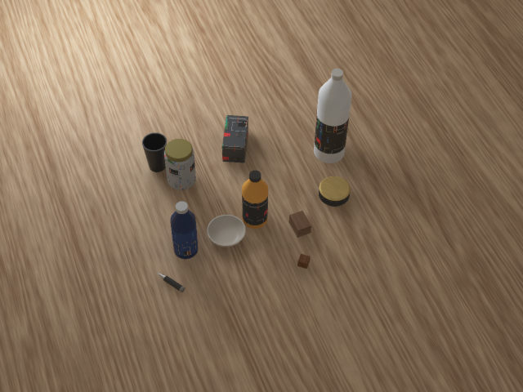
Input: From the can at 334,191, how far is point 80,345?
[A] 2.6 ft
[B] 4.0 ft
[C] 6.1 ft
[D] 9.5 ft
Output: A
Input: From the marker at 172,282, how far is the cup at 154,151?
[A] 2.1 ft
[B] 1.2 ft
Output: B
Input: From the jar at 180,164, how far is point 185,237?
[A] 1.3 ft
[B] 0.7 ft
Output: B
